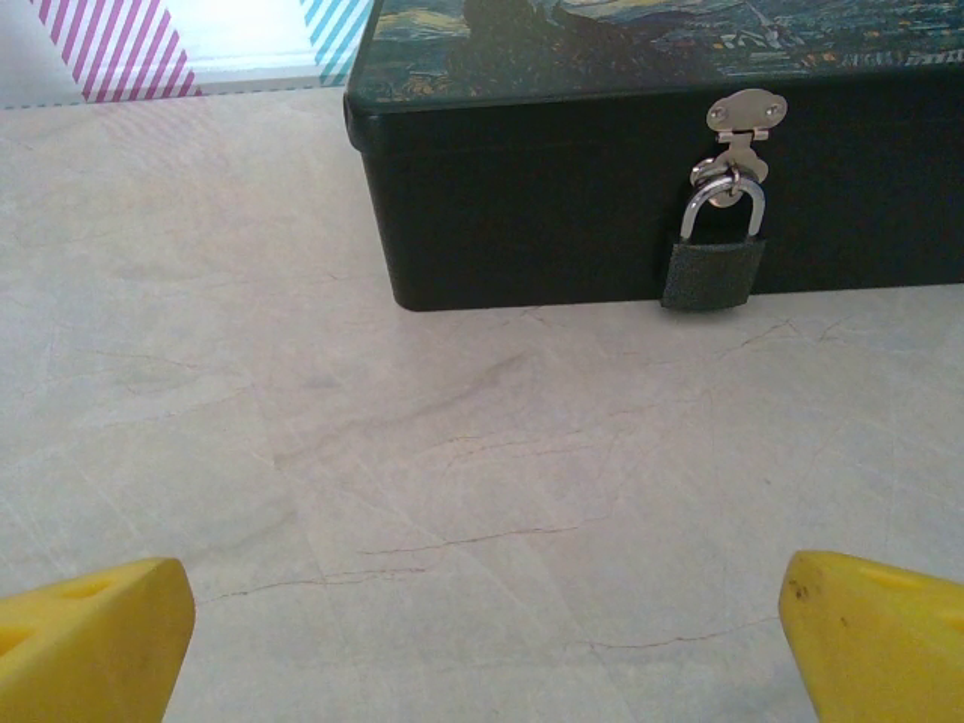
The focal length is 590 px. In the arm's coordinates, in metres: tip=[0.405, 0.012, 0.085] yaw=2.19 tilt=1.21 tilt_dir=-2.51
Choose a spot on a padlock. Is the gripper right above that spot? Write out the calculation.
Padlock: pixel (714, 256)
Going straight down, the gripper lands at: (500, 705)
Gap right in the image ≈ 0.079 m
Gap up in the image ≈ 0.127 m
Image right, in the arm's axes = (cos(yaw), sin(yaw)) = (cos(2.19), sin(2.19)) = (-0.580, 0.814)
Image up, in the arm's axes = (-sin(yaw), cos(yaw)) = (-0.814, -0.580)
Move = gap right × image right + gap up × image up = 0.079 × (-0.580, 0.814) + 0.127 × (-0.814, -0.580) = (-0.149, -0.009) m
Goal = tip + move = (0.405, 0.012) + (-0.149, -0.009) = (0.256, 0.003) m
Length of the move = √((-0.149)² + (-0.009)²) = 0.149 m
Lined up (within 0.02 m)? 0.149 ≥ 0.02, so no
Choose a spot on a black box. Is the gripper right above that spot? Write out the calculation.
Black box: pixel (527, 196)
Going straight down, the gripper lands at: (500, 705)
Gap right in the image ≈ 0.016 m
Gap up in the image ≈ 0.137 m
Image right, in the arm's axes = (cos(yaw), sin(yaw)) = (cos(2.19), sin(2.19)) = (-0.580, 0.814)
Image up, in the arm's axes = (-sin(yaw), cos(yaw)) = (-0.814, -0.580)
Move = gap right × image right + gap up × image up = 0.016 × (-0.580, 0.814) + 0.137 × (-0.814, -0.580) = (-0.121, -0.066) m
Goal = tip + move = (0.405, 0.012) + (-0.121, -0.066) = (0.284, -0.054) m
Length of the move = √((-0.121)² + (-0.066)²) = 0.138 m
Lined up (within 0.02 m)? 0.138 ≥ 0.02, so no
